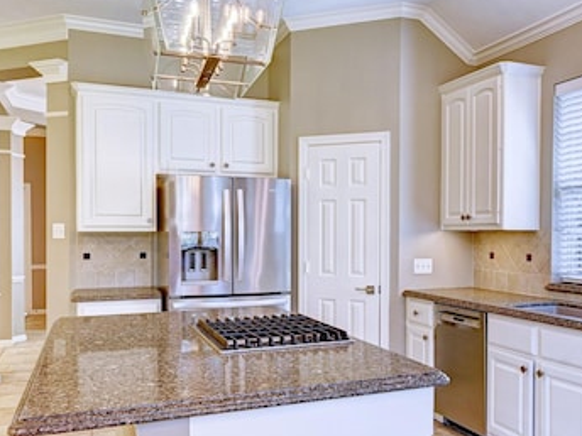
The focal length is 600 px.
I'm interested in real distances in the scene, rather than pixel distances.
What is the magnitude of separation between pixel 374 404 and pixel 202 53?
1.30 m

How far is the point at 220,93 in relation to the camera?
9.07 ft

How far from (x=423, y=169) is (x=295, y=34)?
4.77 ft

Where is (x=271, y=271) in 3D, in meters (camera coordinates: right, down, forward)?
(-0.13, 0.40, 4.51)

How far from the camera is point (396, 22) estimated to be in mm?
4493

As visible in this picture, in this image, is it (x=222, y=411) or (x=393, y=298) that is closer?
(x=222, y=411)

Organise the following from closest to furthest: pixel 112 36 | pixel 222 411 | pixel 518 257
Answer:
pixel 222 411
pixel 518 257
pixel 112 36

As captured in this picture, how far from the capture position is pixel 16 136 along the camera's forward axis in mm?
7647

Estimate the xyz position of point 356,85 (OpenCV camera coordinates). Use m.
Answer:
(0.51, -1.01, 4.60)

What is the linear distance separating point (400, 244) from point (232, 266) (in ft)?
4.04

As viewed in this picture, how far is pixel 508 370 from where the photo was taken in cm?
329

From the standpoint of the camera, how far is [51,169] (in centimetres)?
502

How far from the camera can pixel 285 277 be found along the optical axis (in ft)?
14.9

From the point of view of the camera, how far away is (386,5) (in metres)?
4.44

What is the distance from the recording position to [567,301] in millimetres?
3595

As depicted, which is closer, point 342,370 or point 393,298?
point 342,370

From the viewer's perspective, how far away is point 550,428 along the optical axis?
117 inches

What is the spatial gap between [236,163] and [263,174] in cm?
23

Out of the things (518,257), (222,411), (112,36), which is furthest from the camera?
(112,36)

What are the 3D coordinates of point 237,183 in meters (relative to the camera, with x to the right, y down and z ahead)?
(-0.37, -0.25, 4.42)

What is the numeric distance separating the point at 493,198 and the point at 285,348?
2367mm

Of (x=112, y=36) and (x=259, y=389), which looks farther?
(x=112, y=36)

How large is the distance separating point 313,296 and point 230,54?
8.95 ft
